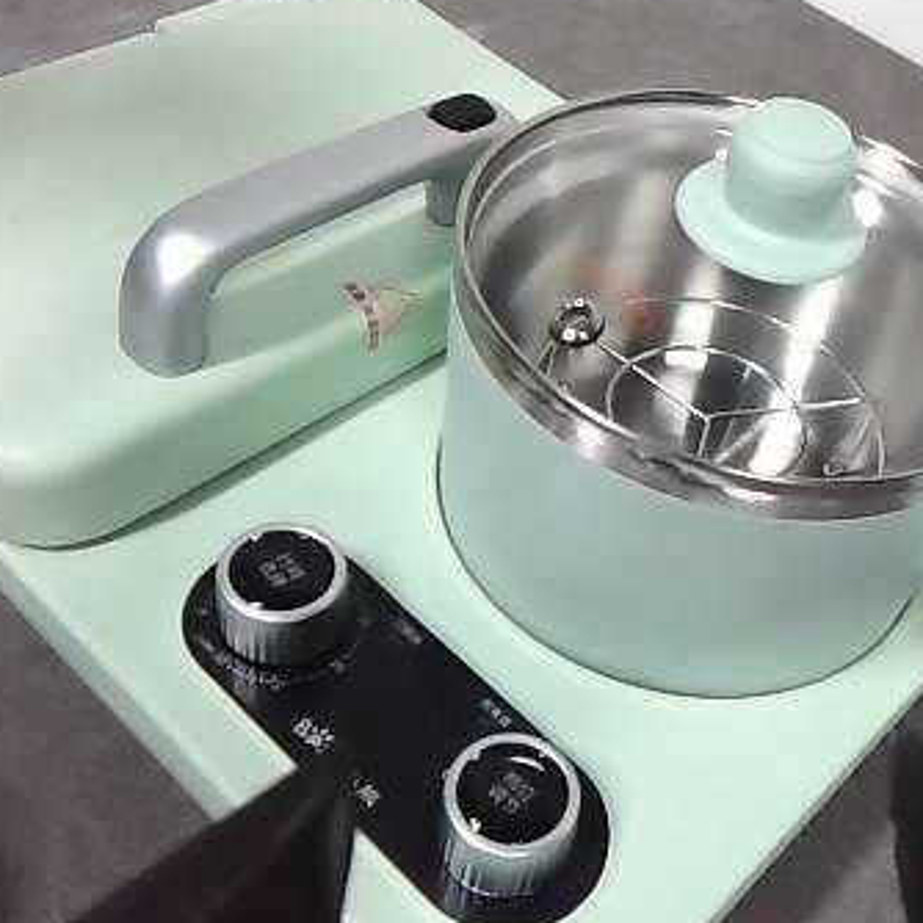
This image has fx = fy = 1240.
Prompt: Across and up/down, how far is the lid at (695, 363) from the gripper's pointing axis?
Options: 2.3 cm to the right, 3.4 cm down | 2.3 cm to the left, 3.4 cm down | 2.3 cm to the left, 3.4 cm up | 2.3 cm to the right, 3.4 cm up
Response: 2.3 cm to the right, 3.4 cm down

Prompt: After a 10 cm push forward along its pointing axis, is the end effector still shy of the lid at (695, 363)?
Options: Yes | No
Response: Yes

